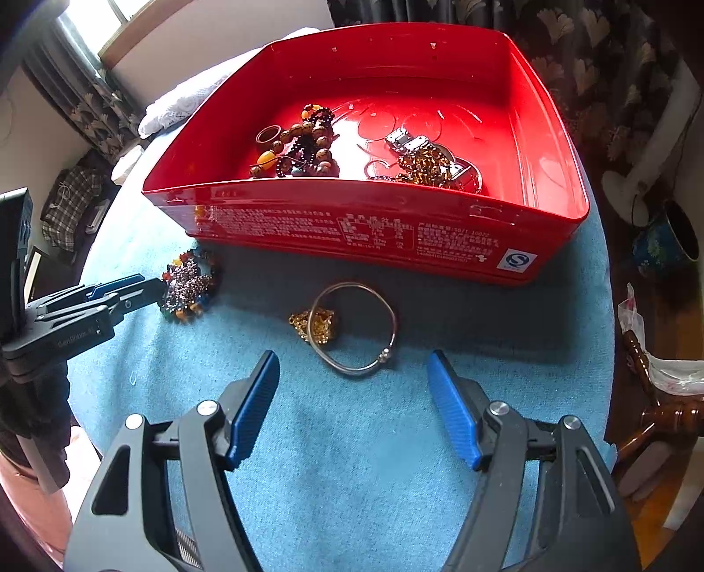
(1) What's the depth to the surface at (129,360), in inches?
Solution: The surface at (129,360) sits about 6.6 inches away.
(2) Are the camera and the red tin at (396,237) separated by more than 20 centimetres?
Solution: no
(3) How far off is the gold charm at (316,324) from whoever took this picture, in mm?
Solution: Somewhere near 142 millimetres.
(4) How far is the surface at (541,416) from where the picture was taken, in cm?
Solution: 10.3 centimetres, roughly.
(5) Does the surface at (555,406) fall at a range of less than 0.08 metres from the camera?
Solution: no
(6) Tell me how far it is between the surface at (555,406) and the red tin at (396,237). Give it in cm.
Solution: roughly 12.2 centimetres
